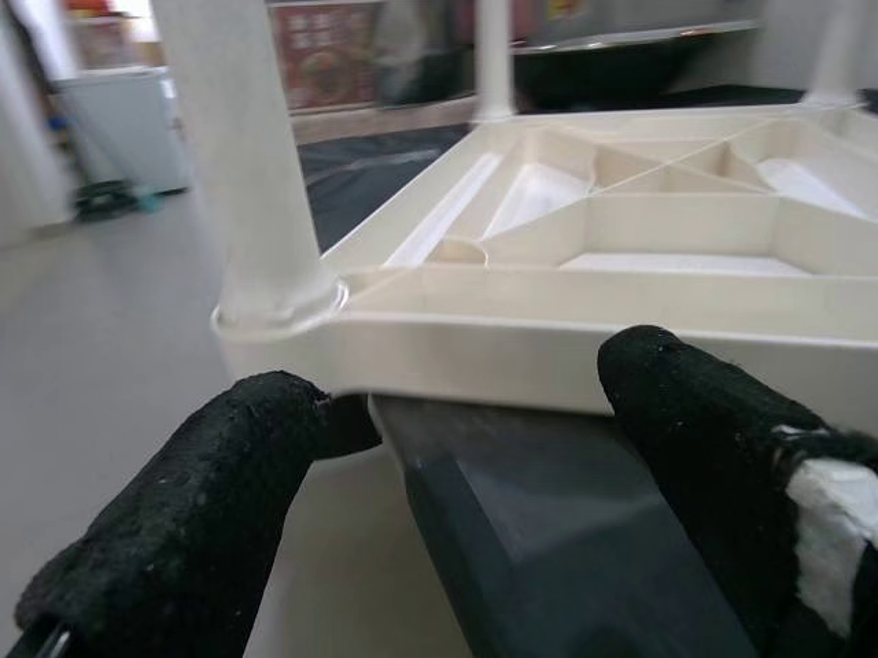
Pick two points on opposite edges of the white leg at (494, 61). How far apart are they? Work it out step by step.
Physical size ≈ 3.7 cm
Endpoints: (476, 61), (511, 61)
Apparent size = 511 − 476 = 35 px
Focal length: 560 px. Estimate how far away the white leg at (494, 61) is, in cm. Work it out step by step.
Depth = focal length × physical size ÷ apparent size = 560 × 3.7 ÷ 35 = 59.2 cm
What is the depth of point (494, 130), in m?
0.59
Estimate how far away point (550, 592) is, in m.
0.14
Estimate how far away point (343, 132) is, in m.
1.08
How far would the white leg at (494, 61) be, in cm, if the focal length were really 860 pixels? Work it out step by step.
Depth = focal length × physical size ÷ apparent size = 860 × 3.7 ÷ 35 = 90.9 cm
